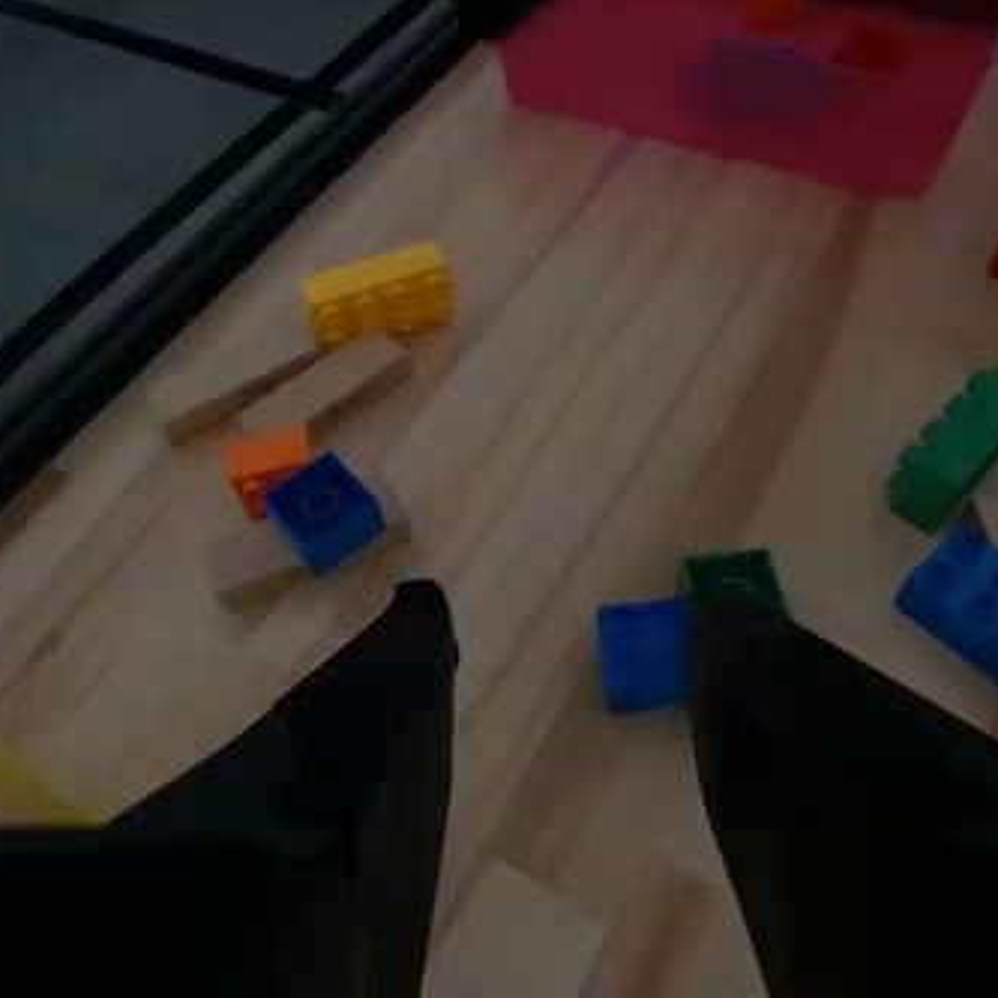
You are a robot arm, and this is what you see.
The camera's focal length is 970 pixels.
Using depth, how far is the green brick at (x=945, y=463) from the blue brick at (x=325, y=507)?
8.8 inches

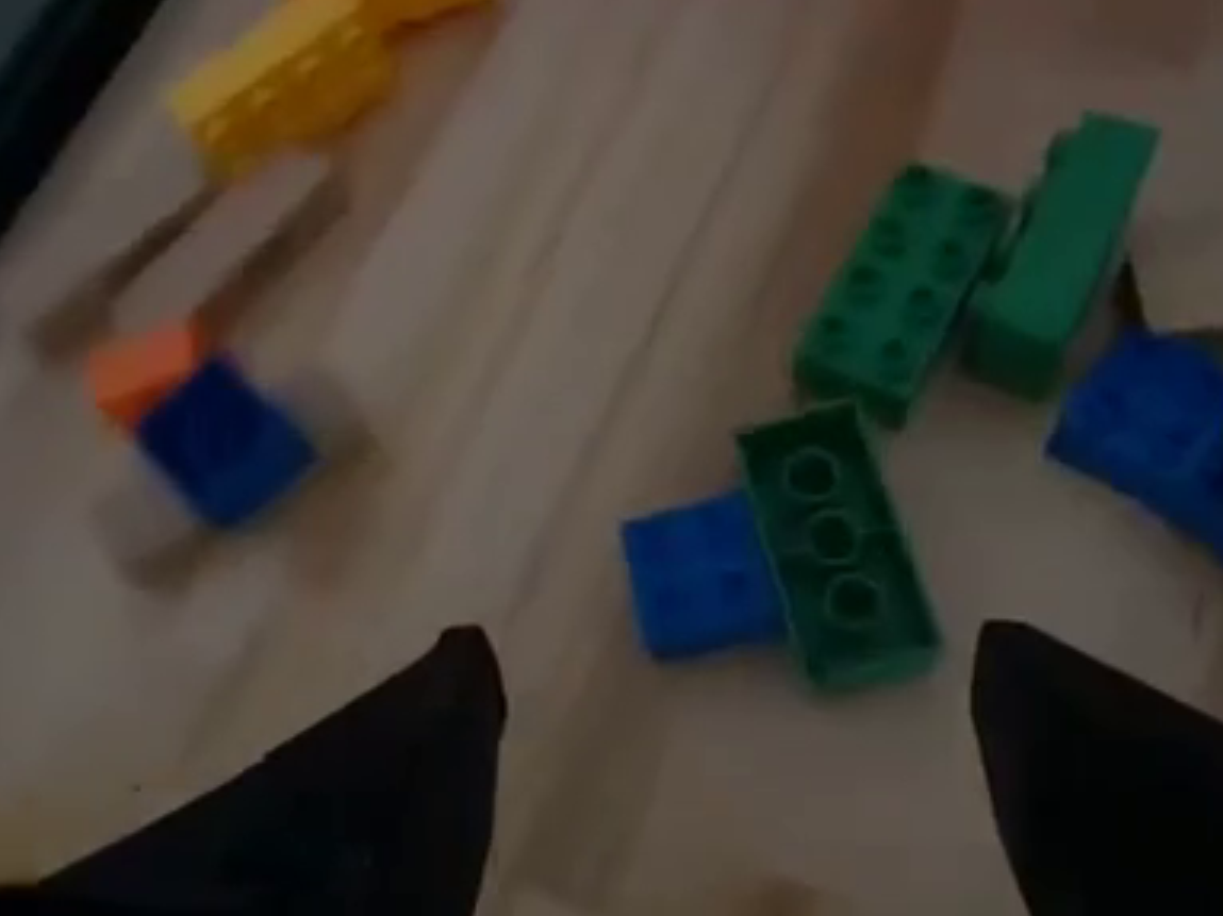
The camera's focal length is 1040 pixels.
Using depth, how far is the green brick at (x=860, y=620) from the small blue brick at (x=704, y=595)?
1.4 inches

